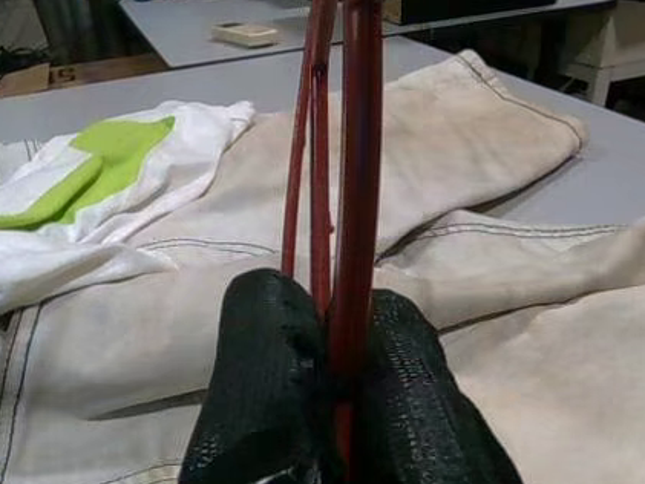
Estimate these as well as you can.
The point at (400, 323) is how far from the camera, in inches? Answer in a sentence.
The distance from the camera to the point at (400, 323) is 3.0 inches.

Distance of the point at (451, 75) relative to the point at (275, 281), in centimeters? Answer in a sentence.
distance from the point at (275, 281) to the point at (451, 75) is roughly 52.1 centimeters

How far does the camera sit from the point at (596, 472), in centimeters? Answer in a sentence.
The depth of the point at (596, 472) is 19.8 centimeters.

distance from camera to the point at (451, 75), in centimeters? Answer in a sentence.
The camera is separated from the point at (451, 75) by 56.3 centimeters.

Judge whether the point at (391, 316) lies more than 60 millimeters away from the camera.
Yes.

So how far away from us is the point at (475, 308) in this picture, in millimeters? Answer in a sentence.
Relative to the camera, the point at (475, 308) sits at a depth of 250 millimeters.

